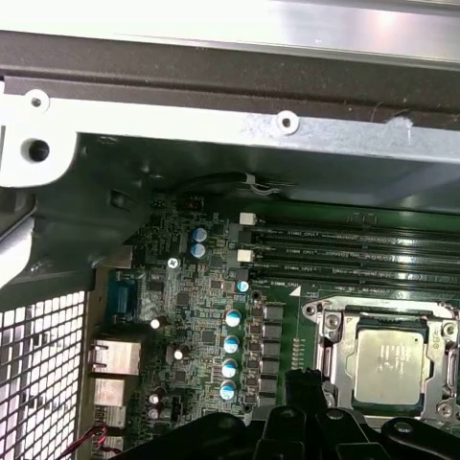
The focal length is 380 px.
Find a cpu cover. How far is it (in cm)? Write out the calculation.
Pixel: (382, 310)
Edge pixels: (314, 355), (458, 365)
Size in pixels = √((458 - 314)² + (365 - 355)²) = 144 px
Real size ≈ 8.4 cm
Distance from the camera = focal length · real size / size in pixels = 380 · 8.4 / 144 = 22.2 cm
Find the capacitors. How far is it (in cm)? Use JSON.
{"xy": [233, 346], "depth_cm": 21.4}
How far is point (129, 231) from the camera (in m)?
0.167
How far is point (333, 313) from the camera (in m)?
0.219
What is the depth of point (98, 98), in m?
0.075
